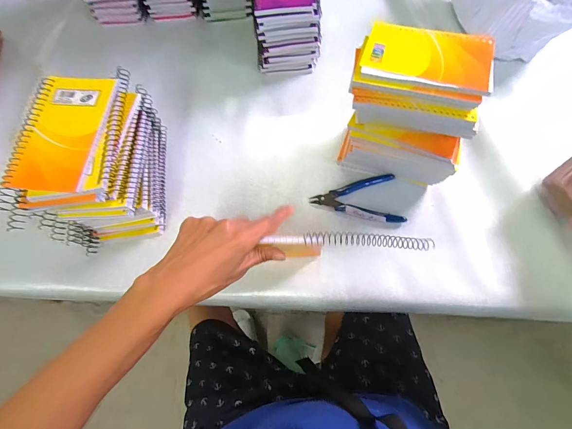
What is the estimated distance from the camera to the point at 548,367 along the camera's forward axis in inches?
41.32

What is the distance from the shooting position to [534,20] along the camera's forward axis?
16.37 inches

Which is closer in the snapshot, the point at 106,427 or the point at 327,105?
the point at 327,105

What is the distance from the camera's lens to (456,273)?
0.36 metres

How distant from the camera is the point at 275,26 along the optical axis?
0.44 metres

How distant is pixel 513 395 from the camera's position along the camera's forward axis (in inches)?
41.28

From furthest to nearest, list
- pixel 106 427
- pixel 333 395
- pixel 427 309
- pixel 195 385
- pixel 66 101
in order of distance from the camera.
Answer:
pixel 106 427 > pixel 195 385 > pixel 333 395 > pixel 427 309 > pixel 66 101

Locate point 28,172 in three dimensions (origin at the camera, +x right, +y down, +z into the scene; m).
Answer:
(-0.251, -0.041, 0.290)

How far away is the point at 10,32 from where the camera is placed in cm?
59.2

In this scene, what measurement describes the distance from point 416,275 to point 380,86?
22.3cm

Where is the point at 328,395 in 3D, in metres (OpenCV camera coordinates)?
(0.059, 0.253, 0.417)

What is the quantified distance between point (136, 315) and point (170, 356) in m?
1.04

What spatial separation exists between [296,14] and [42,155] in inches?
14.59

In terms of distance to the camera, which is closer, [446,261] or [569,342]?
[446,261]

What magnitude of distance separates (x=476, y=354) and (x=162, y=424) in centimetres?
117.8

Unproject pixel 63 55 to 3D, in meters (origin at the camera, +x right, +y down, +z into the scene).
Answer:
(-0.412, -0.296, 0.553)

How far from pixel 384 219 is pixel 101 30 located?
63.7 centimetres

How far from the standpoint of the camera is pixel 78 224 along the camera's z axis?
35.0 centimetres

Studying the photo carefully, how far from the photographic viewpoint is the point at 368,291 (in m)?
0.36

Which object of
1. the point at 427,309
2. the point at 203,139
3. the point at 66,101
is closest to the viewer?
the point at 66,101

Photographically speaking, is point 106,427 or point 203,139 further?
point 106,427

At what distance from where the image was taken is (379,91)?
0.32m

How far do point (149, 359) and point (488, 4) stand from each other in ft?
4.38
